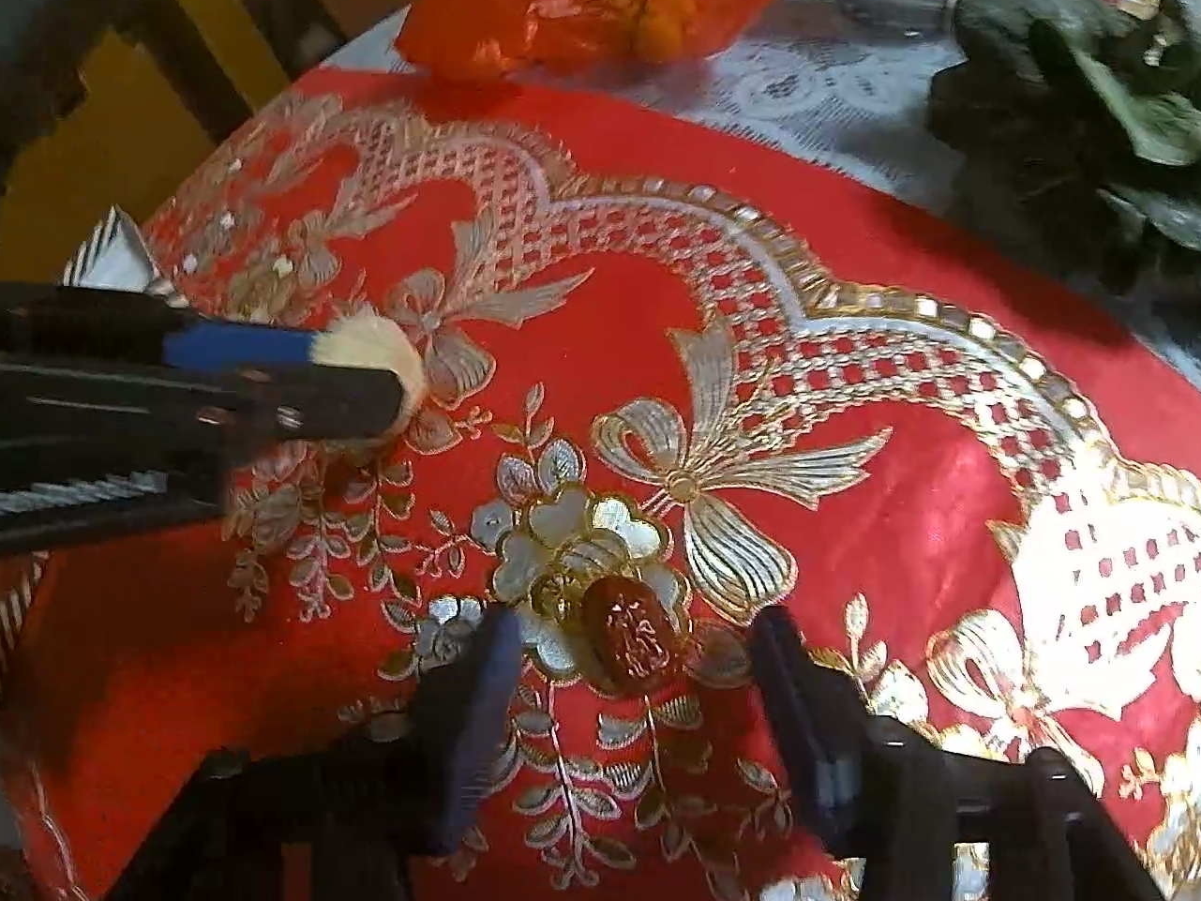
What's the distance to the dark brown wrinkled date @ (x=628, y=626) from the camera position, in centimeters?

12.2cm

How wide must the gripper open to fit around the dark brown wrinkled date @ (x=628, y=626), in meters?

0.018m

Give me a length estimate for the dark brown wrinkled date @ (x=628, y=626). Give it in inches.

1.1in

